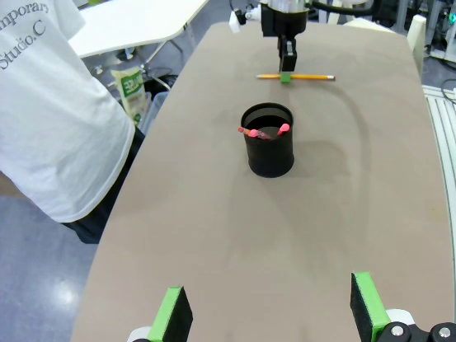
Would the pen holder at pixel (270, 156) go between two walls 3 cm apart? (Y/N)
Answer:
N
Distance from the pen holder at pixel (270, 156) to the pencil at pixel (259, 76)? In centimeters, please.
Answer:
approximately 29.5 cm
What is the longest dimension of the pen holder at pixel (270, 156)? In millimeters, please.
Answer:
approximately 126 mm
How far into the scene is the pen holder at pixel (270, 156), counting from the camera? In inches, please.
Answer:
approximately 18.5 in
